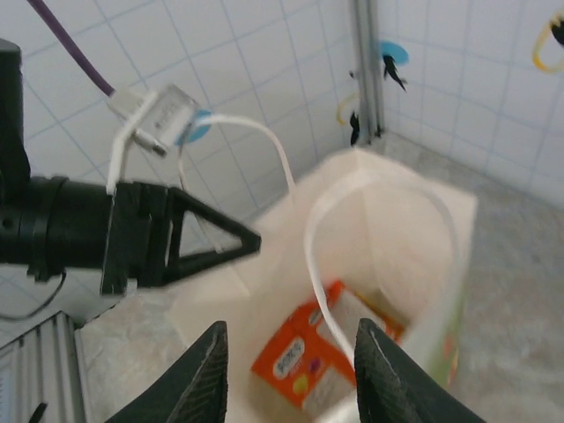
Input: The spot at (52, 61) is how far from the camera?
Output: Its depth is about 434 millimetres.
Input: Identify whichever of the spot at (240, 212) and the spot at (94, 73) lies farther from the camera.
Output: The spot at (240, 212) is the farther one.
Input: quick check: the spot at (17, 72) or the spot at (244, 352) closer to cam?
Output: The spot at (17, 72), I think.
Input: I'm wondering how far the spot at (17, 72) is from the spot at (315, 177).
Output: 209 millimetres
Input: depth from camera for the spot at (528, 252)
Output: Somewhere near 474 millimetres.
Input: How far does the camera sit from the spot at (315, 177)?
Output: I'd estimate 300 millimetres.
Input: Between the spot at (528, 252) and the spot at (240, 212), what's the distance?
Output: I'd say 506 millimetres.
